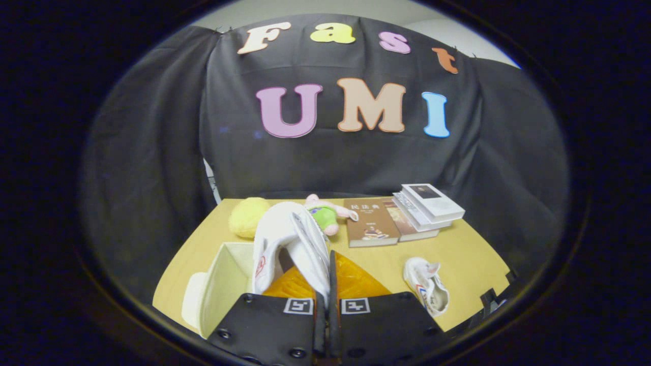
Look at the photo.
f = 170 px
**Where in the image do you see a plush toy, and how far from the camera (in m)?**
(327, 217), 0.509 m

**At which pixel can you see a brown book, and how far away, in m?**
(368, 223), 0.567 m

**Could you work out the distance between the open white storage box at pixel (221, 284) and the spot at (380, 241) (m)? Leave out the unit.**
0.462

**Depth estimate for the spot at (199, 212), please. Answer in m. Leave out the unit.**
0.677

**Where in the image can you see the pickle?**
Not in this picture

